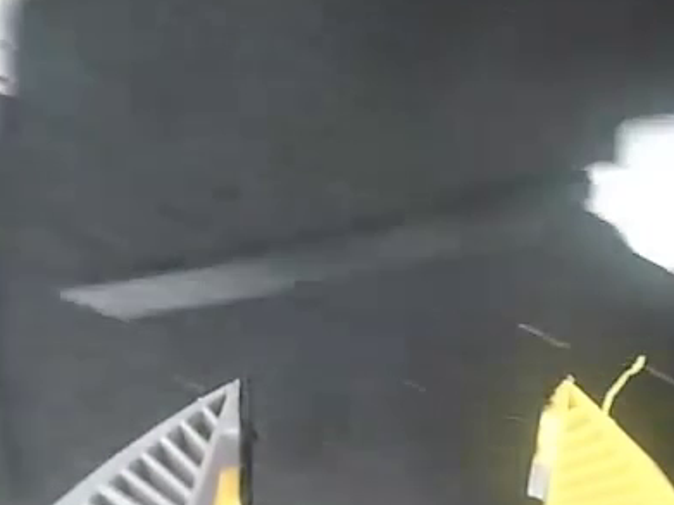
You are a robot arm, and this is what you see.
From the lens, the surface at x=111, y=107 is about 176 millimetres away.
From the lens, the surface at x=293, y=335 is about 203 millimetres away.
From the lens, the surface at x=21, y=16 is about 167 millimetres away.
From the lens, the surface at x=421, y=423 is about 216 millimetres away.
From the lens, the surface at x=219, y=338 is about 202 millimetres away.
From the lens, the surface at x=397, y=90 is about 178 millimetres away.
